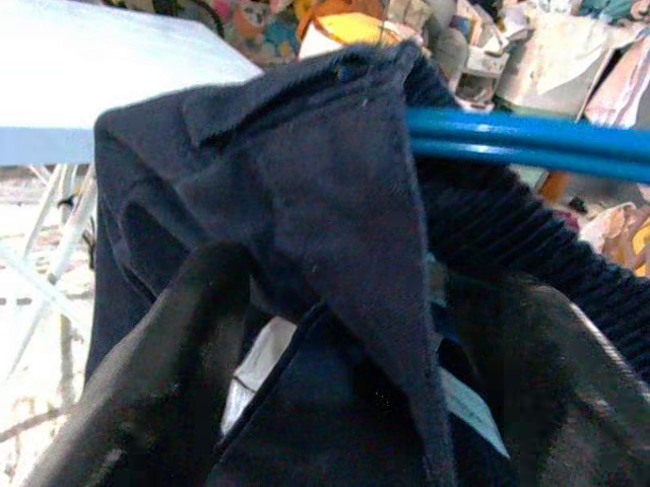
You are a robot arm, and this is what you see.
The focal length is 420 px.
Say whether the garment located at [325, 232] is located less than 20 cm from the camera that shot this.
Yep
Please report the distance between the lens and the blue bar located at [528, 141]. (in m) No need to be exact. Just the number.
0.07
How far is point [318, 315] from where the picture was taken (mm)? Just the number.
104
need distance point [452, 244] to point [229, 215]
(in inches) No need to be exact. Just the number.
2
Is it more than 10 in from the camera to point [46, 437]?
Yep
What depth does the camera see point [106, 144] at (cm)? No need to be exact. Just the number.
12
